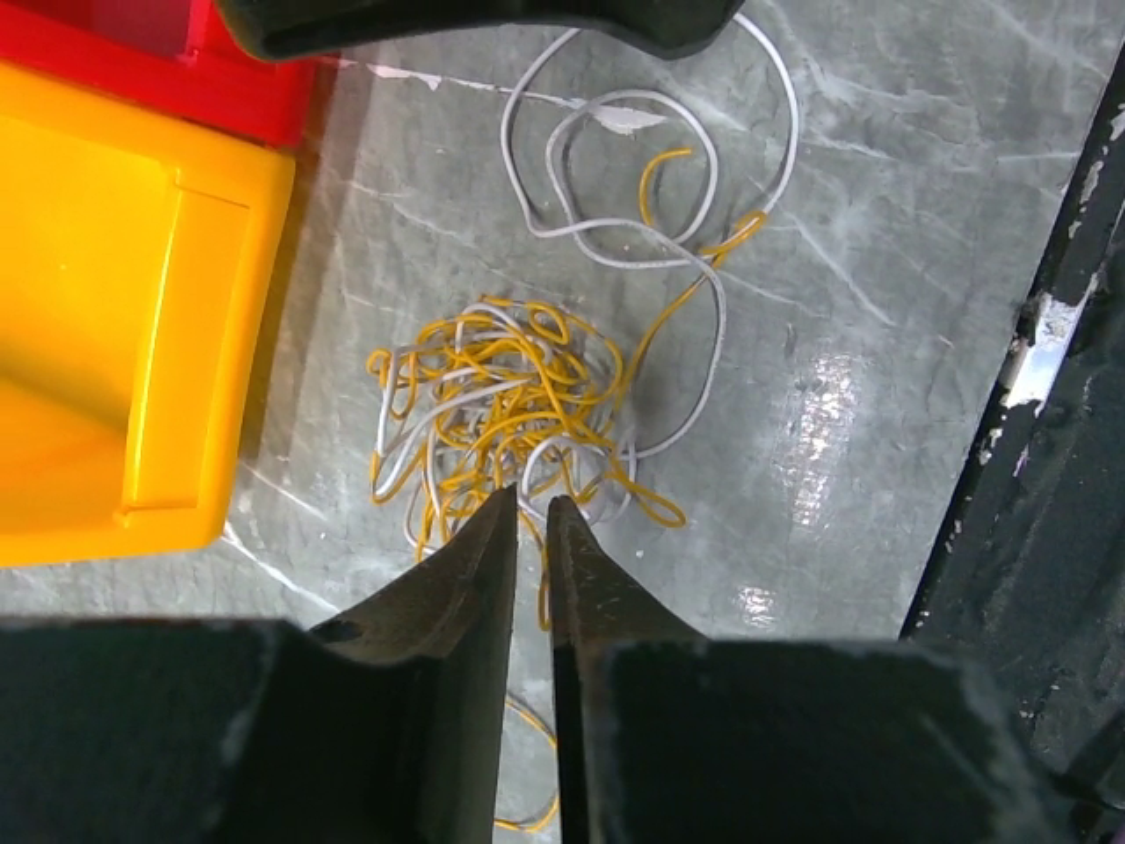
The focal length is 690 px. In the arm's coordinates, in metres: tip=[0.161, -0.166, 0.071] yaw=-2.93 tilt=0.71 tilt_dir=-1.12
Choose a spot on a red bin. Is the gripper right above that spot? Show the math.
Red bin: at (201, 71)
Where the gripper would land: (583, 447)
Gap right in the image ≈ -0.084 m
Gap up in the image ≈ 0.097 m
Image right, in the arm's axes = (cos(yaw), sin(yaw)) = (cos(-2.93), sin(-2.93)) = (-0.978, -0.210)
Image up, in the arm's axes = (-sin(yaw), cos(yaw)) = (0.210, -0.978)
Move = gap right × image right + gap up × image up = -0.084 × (-0.978, -0.210) + 0.097 × (0.210, -0.978) = (0.103, -0.077) m
New position = tip + move = (0.161, -0.166) + (0.103, -0.077) = (0.264, -0.243) m
Length of the move = √(0.103² + (-0.077)²) = 0.129 m
Lined up (within 0.02 m)? 0.129 ≥ 0.02, so no
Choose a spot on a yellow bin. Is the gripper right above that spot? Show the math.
Yellow bin: at (143, 218)
Where the gripper would land: (583, 447)
Gap right in the image ≈ -0.145 m
Gap up in the image ≈ 0.068 m
Image right, in the arm's axes = (cos(yaw), sin(yaw)) = (cos(-2.93), sin(-2.93)) = (-0.978, -0.210)
Image up, in the arm's axes = (-sin(yaw), cos(yaw)) = (0.210, -0.978)
Move = gap right × image right + gap up × image up = -0.145 × (-0.978, -0.210) + 0.068 × (0.210, -0.978) = (0.156, -0.036) m
New position = tip + move = (0.161, -0.166) + (0.156, -0.036) = (0.317, -0.202) m
Length of the move = √(0.156² + (-0.036)²) = 0.160 m
Lined up (within 0.02 m)? 0.160 ≥ 0.02, so no
